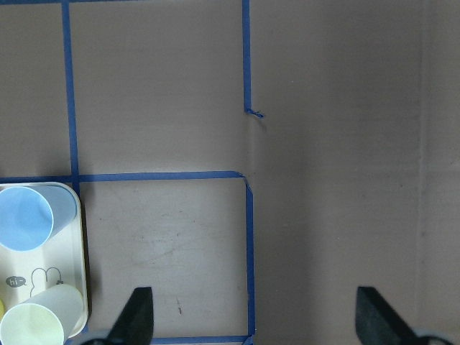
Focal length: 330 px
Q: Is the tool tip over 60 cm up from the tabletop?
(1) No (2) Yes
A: (1)
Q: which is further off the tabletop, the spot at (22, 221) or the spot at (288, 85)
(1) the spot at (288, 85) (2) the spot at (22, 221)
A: (2)
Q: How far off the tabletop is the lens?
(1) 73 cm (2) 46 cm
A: (2)
